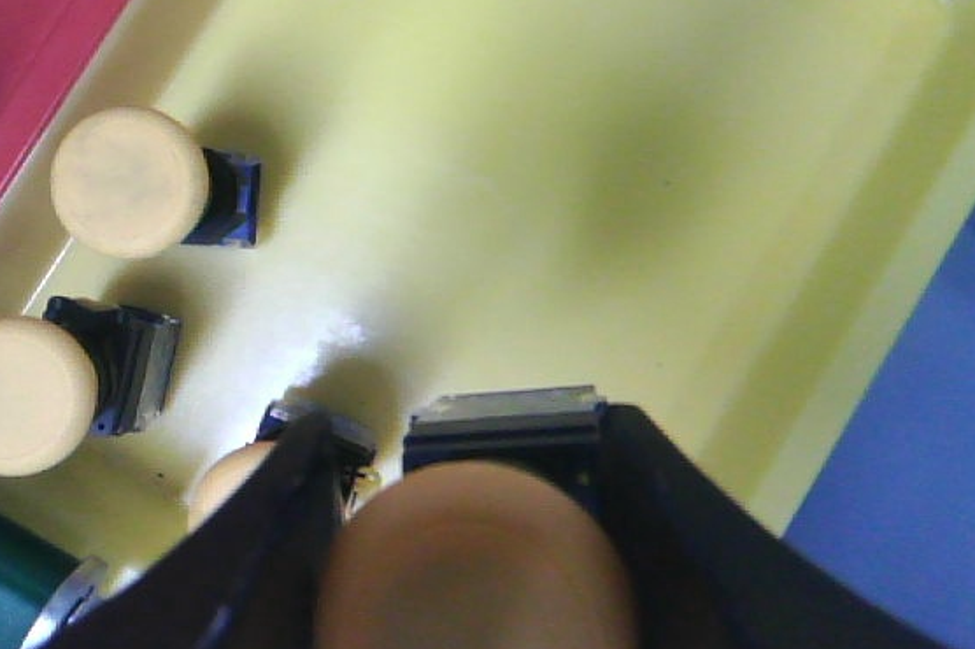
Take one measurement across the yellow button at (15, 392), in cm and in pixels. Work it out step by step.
Real size ≈ 3.7 cm
Edges: (15, 318), (15, 474)
Apparent size = 474 − 318 = 156 px
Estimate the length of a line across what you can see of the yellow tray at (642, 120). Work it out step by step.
Real size ≈ 29.4 cm
Edges: (2, 205), (968, 205)
Apparent size = 968 − 2 = 966 px
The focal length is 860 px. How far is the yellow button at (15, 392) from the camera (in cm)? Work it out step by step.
Distance = focal length × real size / apparent size = 860 × 3.7 / 156 = 20.4 cm
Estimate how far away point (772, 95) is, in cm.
29.3
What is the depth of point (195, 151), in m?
0.215
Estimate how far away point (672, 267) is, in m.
0.288
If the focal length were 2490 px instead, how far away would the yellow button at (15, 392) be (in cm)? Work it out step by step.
Distance = focal length × real size / apparent size = 2490 × 3.7 / 156 = 59.1 cm
